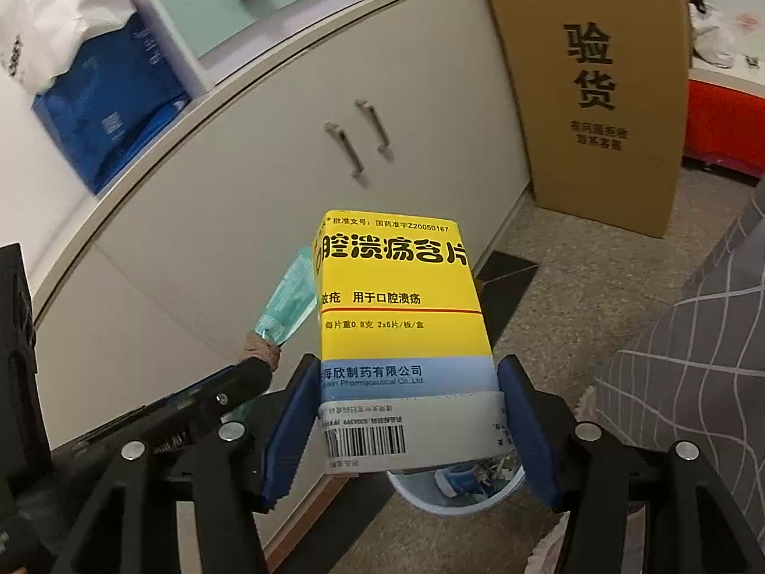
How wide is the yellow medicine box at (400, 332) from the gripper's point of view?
5.4 cm
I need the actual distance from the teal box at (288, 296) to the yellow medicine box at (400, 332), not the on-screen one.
11.4 cm
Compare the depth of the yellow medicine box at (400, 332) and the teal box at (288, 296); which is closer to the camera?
The yellow medicine box
